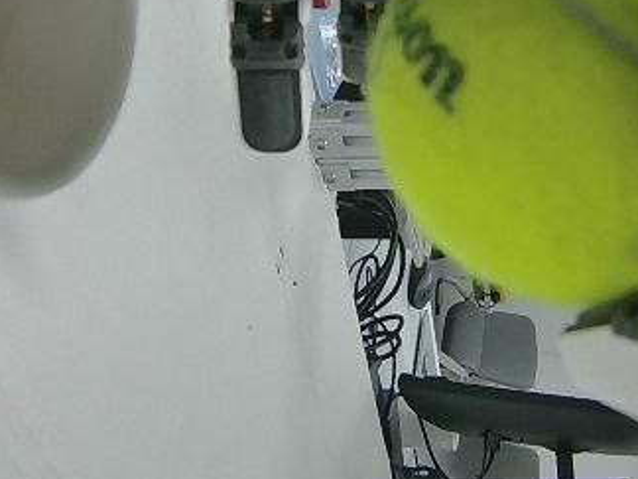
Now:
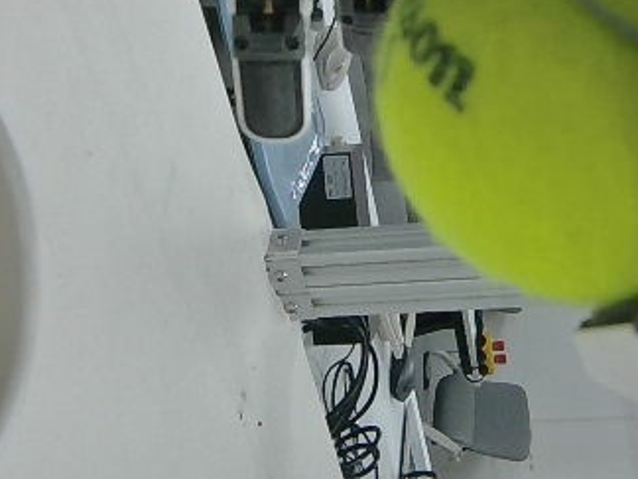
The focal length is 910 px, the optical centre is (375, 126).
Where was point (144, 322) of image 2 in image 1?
[196, 156]
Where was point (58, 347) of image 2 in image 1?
[119, 158]
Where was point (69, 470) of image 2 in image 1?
[125, 277]
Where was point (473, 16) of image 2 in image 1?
moved
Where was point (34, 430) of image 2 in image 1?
[95, 230]
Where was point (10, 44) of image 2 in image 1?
out of view
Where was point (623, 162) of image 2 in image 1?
moved
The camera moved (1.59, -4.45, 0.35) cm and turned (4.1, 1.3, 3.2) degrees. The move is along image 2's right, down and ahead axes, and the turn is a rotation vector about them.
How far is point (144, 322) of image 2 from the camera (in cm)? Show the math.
Same point in image 1: (196, 156)
Lens distortion: small
Without the rotation = (196, 156) rotated by (-4.1, -1.3, -3.2) degrees = (177, 232)
Disparity in y = 232 - 322 = -90 px
Pixels from centre = 232 - 126 = 106 px
Depth = (focal length * move down - pixels from centre * move ahead) / disparity = (910 * (-4.45) - 106 * 0.35) / (-90) = (-4049.5 - 37.1) / (-90) = -4086.6 / (-90) = 45.4 cm
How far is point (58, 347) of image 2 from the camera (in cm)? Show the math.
Same point in image 1: (119, 158)
Lens distortion: small
Without the rotation = (119, 158) rotated by (-4.1, -1.3, -3.2) degrees = (99, 239)
Disparity in y = 239 - 347 = -108 px
Pixels from centre = 239 - 126 = 113 px
Depth = (focal length * move down - pixels from centre * move ahead) / disparity = (910 * (-4.45) - 113 * 0.35) / (-108) = (-4049.5 - 39.55) / (-108) = -4089.05 / (-108) = 37.9 cm
